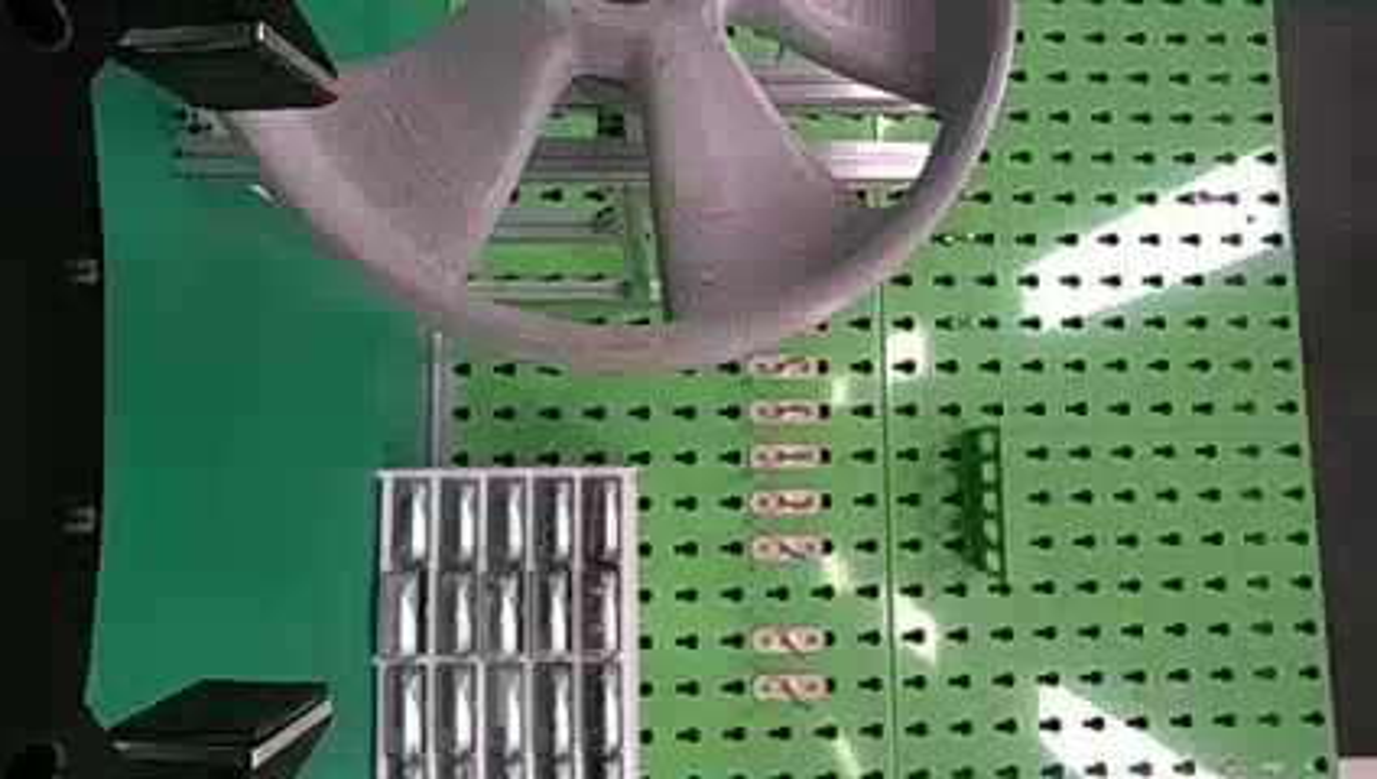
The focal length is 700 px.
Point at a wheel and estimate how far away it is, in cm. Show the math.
Pixel: (394, 163)
Edges: (271, 186), (959, 186)
Size in the image = 959 - 271 = 688 px
Real size ≈ 23.3 cm
Distance from the camera = focal length × real size / size in the image = 700 × 23.3 / 688 = 23.7 cm
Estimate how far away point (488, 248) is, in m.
0.791
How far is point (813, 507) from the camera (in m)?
0.775
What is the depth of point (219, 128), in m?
0.370
